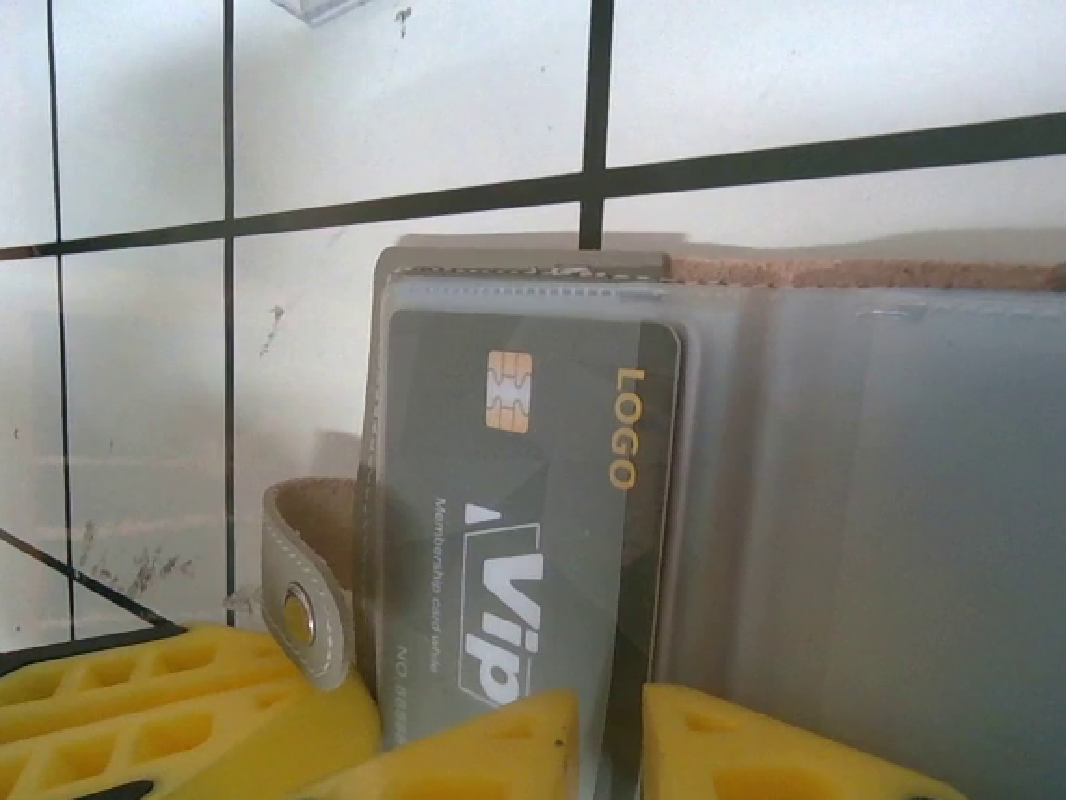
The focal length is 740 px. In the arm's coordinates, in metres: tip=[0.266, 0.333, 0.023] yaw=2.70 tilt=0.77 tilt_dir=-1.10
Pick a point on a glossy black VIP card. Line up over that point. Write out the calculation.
Glossy black VIP card: pixel (527, 426)
Going straight down, the gripper lands at: (619, 720)
Error right in the image: about -0.013 m
Error up in the image: about 0.038 m
Image right, in the arm's axes = (cos(yaw), sin(yaw)) = (cos(2.70), sin(2.70)) = (-0.904, 0.427)
Image up, in the arm's axes = (-sin(yaw), cos(yaw)) = (-0.427, -0.904)
Move = error right * image right + error up * image up = -0.013 * (-0.904, 0.427) + 0.038 * (-0.427, -0.904) = (-0.004, -0.040) m
New position = tip + move = (0.266, 0.333) + (-0.004, -0.040) = (0.262, 0.293) m
Distance to move = sqrt((-0.004)^2 + (-0.040)^2) = 0.040 m
Already lined up (within 0.02 m)? 0.040 >= 0.02, so no
